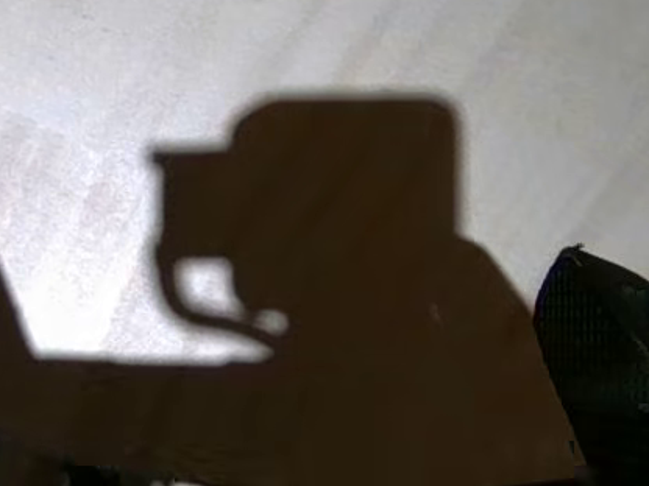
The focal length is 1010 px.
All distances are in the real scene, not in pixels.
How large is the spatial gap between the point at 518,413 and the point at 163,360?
0.080 m

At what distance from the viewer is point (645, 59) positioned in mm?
238

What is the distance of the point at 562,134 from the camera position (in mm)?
236

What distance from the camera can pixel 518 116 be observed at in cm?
23.6

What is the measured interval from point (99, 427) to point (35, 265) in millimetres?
41

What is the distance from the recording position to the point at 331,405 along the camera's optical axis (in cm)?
23.5

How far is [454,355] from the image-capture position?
0.239 meters

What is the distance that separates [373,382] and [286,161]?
5.4cm

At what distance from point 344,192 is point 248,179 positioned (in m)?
0.021

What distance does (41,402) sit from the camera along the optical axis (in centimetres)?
22.7

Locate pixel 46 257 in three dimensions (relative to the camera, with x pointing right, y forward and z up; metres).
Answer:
(-0.064, 0.227, -0.003)

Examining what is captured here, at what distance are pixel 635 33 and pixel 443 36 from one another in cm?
3.9

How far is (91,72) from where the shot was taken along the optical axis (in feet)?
0.746

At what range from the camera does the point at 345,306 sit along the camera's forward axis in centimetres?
23.6

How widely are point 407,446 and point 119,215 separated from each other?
0.275 feet

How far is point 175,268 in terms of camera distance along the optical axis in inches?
9.08

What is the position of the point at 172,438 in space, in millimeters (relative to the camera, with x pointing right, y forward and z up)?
(-35, 231, -45)

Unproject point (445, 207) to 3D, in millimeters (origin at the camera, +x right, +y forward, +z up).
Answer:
(25, 238, 7)
